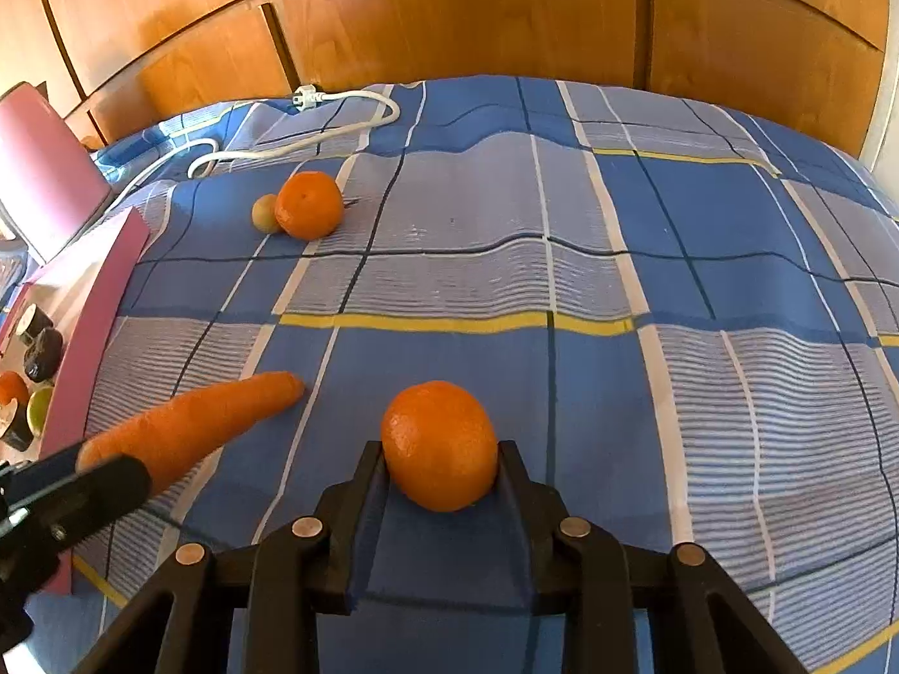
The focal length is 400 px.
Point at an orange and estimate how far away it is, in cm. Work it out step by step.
Location: (439, 438)
Edge pixels: (419, 384), (460, 508)
Size in the image = √((460 - 419)² + (508 - 384)²) = 131 px
True size ≈ 3.7 cm
Distance from the camera = focal length · true size / size in the image = 400 · 3.7 / 131 = 11.3 cm
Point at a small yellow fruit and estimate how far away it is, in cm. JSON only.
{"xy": [263, 211], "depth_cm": 21.7}
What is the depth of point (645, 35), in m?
0.27
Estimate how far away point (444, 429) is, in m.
0.10
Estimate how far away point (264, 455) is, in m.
0.14
